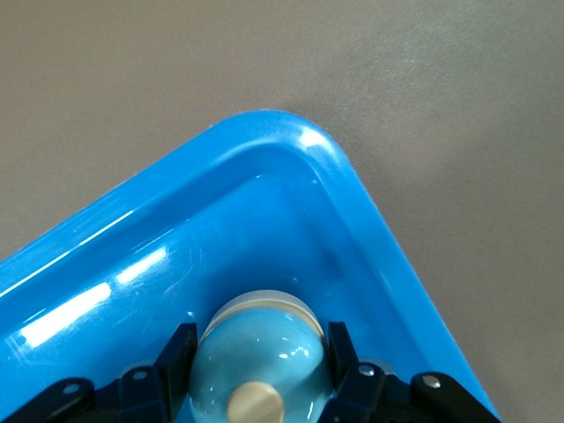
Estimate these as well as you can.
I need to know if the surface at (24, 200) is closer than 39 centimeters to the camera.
Yes.
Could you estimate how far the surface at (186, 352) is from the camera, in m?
0.138 meters.
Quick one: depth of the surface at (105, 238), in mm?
136 millimeters.
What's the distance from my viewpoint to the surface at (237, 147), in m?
0.128 meters.
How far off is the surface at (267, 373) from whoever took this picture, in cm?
12.2 centimeters.
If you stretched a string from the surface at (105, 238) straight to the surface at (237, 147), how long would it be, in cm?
6.5 centimeters.
